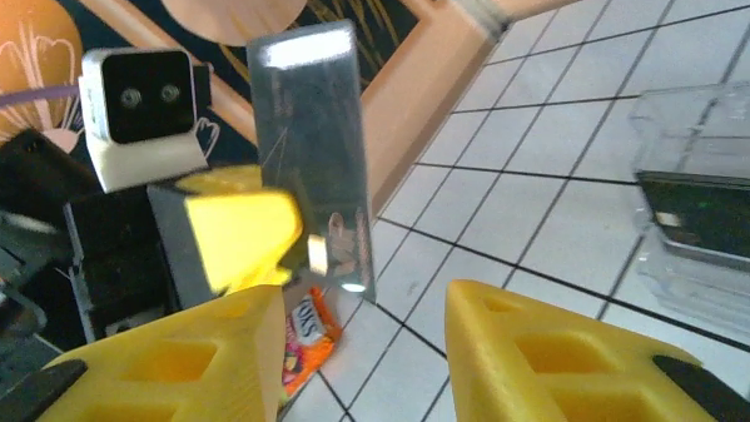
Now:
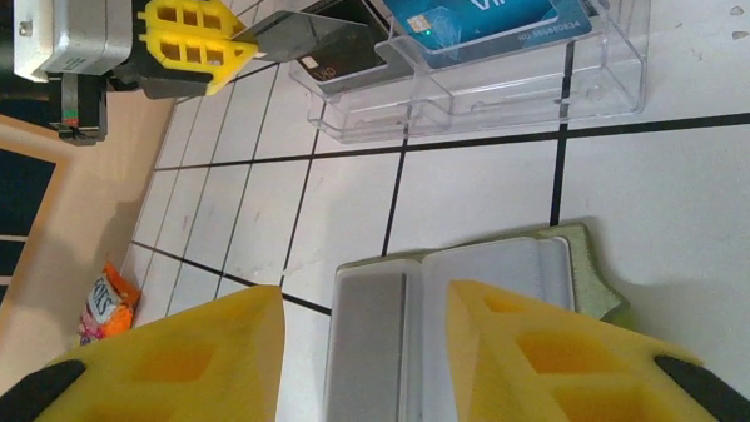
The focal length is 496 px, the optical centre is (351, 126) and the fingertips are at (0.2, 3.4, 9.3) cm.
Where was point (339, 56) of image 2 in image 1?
[719, 234]
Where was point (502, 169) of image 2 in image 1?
out of view
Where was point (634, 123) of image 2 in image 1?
out of view
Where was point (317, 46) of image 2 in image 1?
[697, 215]
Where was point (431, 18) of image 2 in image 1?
out of view
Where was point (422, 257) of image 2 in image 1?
out of view
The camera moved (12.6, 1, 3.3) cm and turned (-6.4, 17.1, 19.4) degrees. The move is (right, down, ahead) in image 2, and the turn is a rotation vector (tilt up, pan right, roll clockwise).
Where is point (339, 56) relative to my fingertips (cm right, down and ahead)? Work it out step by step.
In image 1: (719, 234)
Lens distortion: small
With the camera's turn undone = (719, 234) rotated by (6.4, -17.1, -19.4) degrees = (531, 81)
Parallax in x = 531 - 339 = 192 px
Pixels from centre = 531 - 351 = 180 px
Depth = (focal length * move right - pixels from centre * move ahead) / parallax = (496 * 12.6 - 180 * 3.3) / 192 = (6249.6 - 594) / 192 = 5655.6 / 192 = 29.5 cm
Right of the camera = (x - centre x) * depth / focal length = (339 - 351) * 29.5 / 496 = -0.7 cm
Down from the camera = (y - centre y) * depth / focal length = (56 - 126) * 29.5 / 496 = -4.2 cm
Offset = (right, down, depth) - fingertips = (-0.7, -4.2, 29.5) - (0.2, 3.4, 9.3) = (-0.9, -7.6, 20.2) cm
Is that point where the fingertips would close? no
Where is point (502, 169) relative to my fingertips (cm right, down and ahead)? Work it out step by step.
In image 1: out of view, so can't triangulate
Depth by eye ≈ 23.1 cm
Right of the camera = (x - centre x) * depth / focal length = (502 - 351) * 23.1 / 496 = 7.0 cm
Down from the camera = (y - centre y) * depth / focal length = (169 - 126) * 23.1 / 496 = 2.0 cm
Offset = (right, down, depth) - fingertips = (7.0, 2.0, 23.1) - (0.2, 3.4, 9.3) = (6.8, -1.4, 13.8) cm
Is that point where the fingertips would close? no
